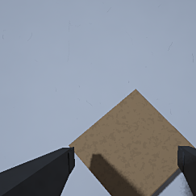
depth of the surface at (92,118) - 9.6 inches
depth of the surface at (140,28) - 11.2 inches
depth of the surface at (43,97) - 10.2 inches
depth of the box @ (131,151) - 7.6 inches
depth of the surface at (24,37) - 11.5 inches
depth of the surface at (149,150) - 7.5 inches
